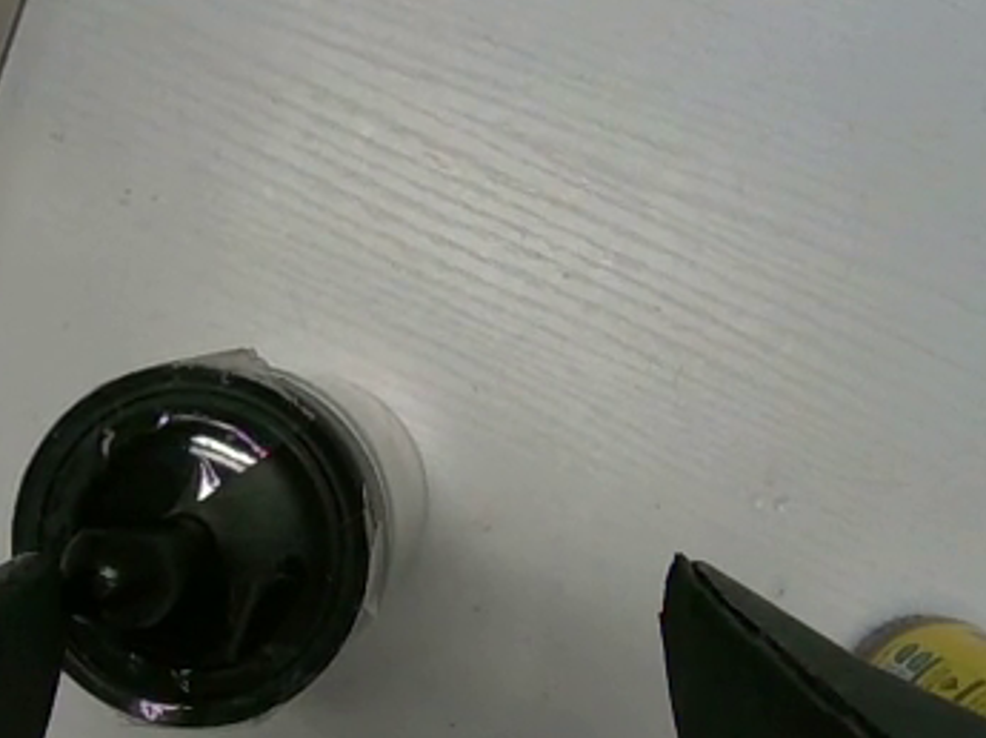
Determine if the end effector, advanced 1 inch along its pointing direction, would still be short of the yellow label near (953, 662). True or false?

True.

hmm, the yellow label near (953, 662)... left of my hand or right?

Right.

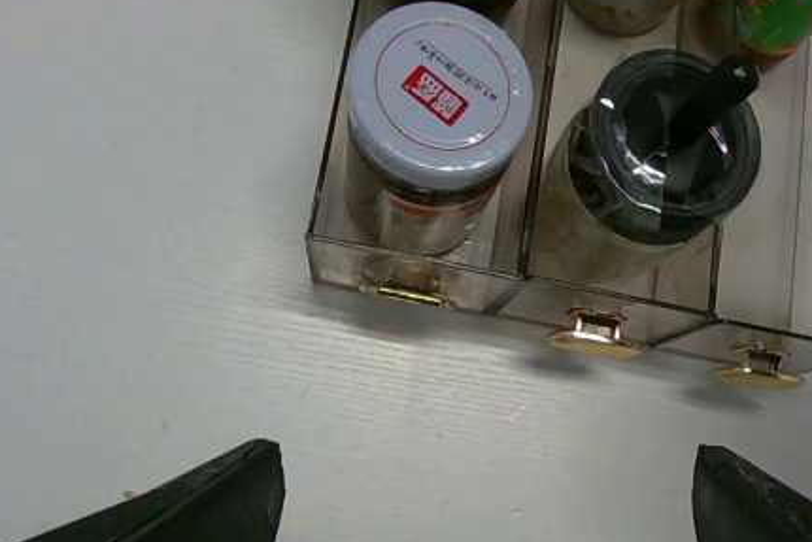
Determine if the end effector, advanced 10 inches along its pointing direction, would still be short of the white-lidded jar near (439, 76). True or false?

False.

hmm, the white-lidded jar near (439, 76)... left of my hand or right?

Left.

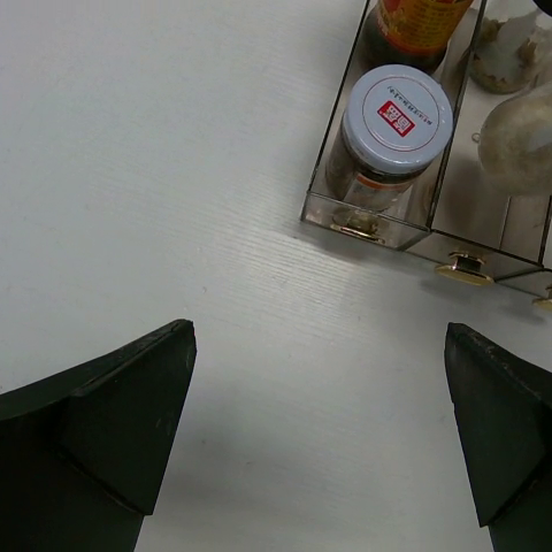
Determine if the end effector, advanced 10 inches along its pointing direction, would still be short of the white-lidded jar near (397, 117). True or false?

False.

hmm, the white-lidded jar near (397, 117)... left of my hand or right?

Right.

